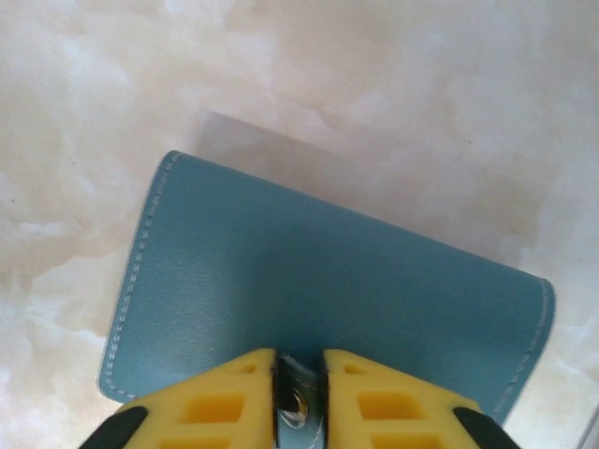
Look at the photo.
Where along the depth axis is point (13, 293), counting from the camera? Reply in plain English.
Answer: Approximately 120 mm.
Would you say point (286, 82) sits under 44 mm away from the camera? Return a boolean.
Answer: false
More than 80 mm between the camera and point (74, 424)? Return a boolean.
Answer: true
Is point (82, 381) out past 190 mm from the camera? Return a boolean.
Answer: false
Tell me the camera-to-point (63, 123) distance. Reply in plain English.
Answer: I'd estimate 109 mm.
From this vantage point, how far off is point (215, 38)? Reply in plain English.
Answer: That's 102 mm.
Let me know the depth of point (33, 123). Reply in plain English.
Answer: Point (33, 123) sits about 110 mm away.
